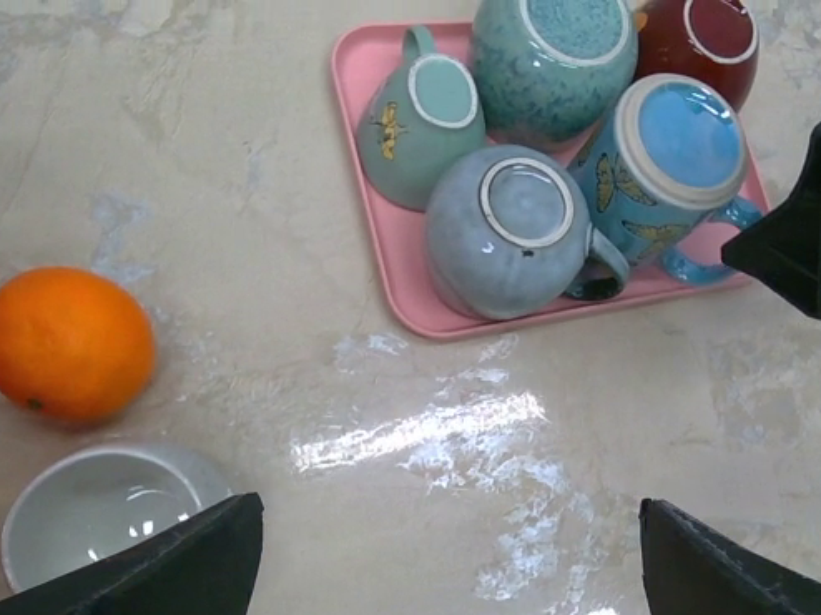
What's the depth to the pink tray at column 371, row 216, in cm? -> 40.7
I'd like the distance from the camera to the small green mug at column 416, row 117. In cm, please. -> 37.2
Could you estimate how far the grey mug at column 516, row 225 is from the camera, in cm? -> 34.5
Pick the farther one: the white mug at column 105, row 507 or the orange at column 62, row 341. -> white mug
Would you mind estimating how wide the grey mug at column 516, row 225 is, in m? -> 0.096
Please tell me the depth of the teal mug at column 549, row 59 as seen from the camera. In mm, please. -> 374
